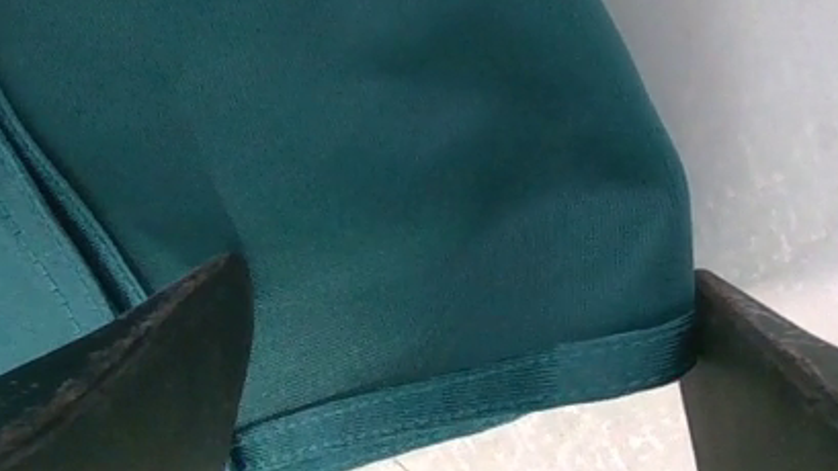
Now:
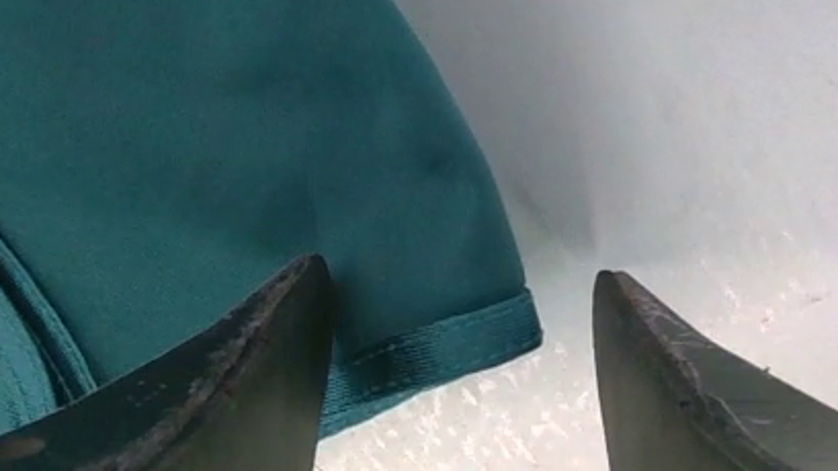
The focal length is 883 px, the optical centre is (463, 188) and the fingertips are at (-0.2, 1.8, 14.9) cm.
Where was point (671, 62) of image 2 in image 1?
out of view
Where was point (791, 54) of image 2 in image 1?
out of view
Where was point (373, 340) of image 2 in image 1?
[513, 350]
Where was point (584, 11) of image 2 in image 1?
[759, 26]
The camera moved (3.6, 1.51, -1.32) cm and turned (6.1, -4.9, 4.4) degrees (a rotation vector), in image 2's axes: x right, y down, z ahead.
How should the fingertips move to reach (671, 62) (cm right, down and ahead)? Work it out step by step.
Same point in image 1: out of view, so can't triangulate
Depth ≈ 14.8 cm
Right of the camera = (x - centre x) · depth / focal length = (671 - 463) · 14.8 / 883 = 3.5 cm
Down from the camera = (y - centre y) · depth / focal length = (62 - 188) · 14.8 / 883 = -2.1 cm
From the fingertips = (right, down, depth) - fingertips = (3.5, -2.1, 14.8) - (-0.2, 1.8, 14.9) = (3.7, -3.9, -0.1) cm
Would closing now pinch that exact spot? no
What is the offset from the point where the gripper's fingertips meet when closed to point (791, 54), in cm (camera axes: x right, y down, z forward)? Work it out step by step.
Same point in image 1: out of view, so can't triangulate
Depth ≈ 14.6 cm
Right of the camera = (x - centre x) · depth / focal length = (791 - 463) · 14.6 / 883 = 5.4 cm
Down from the camera = (y - centre y) · depth / focal length = (54 - 188) · 14.6 / 883 = -2.2 cm
From the fingertips = (right, down, depth) - fingertips = (5.4, -2.2, 14.6) - (-0.2, 1.8, 14.9) = (5.6, -4.0, -0.3) cm
Would closing now pinch that exact spot? no
